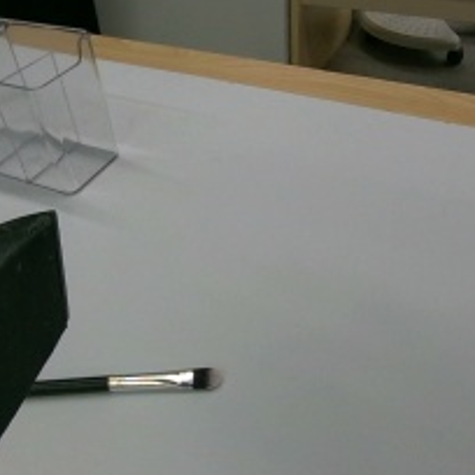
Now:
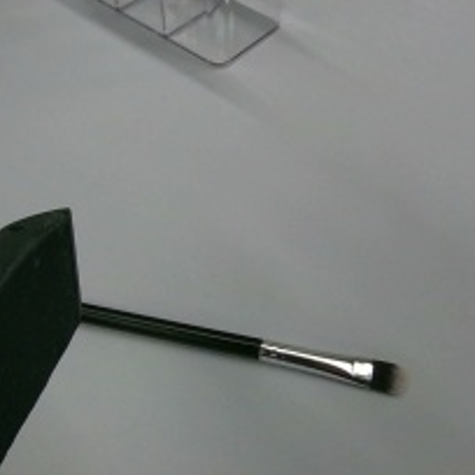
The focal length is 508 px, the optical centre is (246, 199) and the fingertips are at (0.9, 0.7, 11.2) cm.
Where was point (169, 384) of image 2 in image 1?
[36, 430]
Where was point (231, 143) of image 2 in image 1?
[84, 246]
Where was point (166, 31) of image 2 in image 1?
[29, 177]
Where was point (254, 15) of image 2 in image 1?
[97, 151]
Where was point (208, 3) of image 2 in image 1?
[62, 150]
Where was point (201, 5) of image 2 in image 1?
[58, 153]
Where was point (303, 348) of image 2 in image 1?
[141, 373]
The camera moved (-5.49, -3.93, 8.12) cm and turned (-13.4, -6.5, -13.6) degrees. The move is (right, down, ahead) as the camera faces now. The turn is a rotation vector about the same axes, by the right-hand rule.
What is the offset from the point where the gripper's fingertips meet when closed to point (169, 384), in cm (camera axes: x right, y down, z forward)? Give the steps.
Match in image 1: (36, 430)
Lens distortion: small
Corrected for the turn = (36, 430) rotated by (13.4, 6.5, 13.6) degrees = (81, 250)
Parallax in y = 250 - 384 = -134 px
Pixels from centre = 250 - 199 = 51 px
Depth = (focal length · move down - pixels from centre · move ahead) / parallax = (508 · (-3.93) - 51 · 8.12) / (-134) = (-1996.44 - 414.12) / (-134) = -2410.56 / (-134) = 18.0 cm
Right of the camera = (x - centre x) · depth / focal length = (169 - 246) · 18.0 / 508 = -2.7 cm
Down from the camera = (y - centre y) · depth / focal length = (384 - 199) · 18.0 / 508 = 6.6 cm
Offset = (right, down, depth) - fingertips = (-2.7, 6.6, 18.0) - (0.9, 0.7, 11.2) = (-3.6, 5.9, 6.8) cm
Would the fingertips close on that exact spot? no
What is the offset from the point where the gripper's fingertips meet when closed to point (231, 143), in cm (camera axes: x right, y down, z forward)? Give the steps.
Match in image 1: (84, 246)
Lens distortion: small
Corrected for the turn = (84, 246) rotated by (13.4, 6.5, 13.6) degrees = (151, 96)
Parallax in x = 151 - 231 = -80 px
Pixels from centre = 151 - 246 = -95 px
Depth = (focal length · move right - pixels from centre · move ahead) / parallax = (508 · (-5.49) - (-95) · 8.12) / (-80) = (-2788.92 - (-771.4)) / (-80) = -2017.52 / (-80) = 25.2 cm
Right of the camera = (x - centre x) · depth / focal length = (231 - 246) · 25.2 / 508 = -0.7 cm
Down from the camera = (y - centre y) · depth / focal length = (143 - 199) · 25.2 / 508 = -2.8 cm
Offset = (right, down, depth) - fingertips = (-0.7, -2.8, 25.2) - (0.9, 0.7, 11.2) = (-1.6, -3.5, 14.0) cm
Would the fingertips close on that exact spot? no
